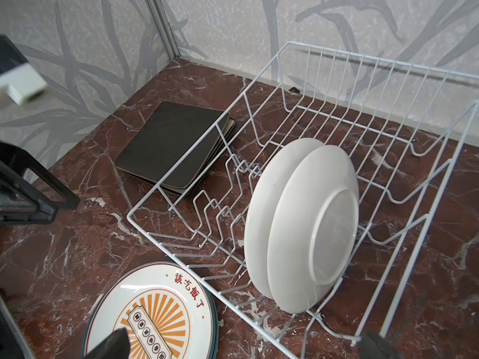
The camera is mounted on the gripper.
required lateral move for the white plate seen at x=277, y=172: right
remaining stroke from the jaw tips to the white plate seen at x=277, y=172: 169 mm
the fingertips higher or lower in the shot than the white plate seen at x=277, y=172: lower
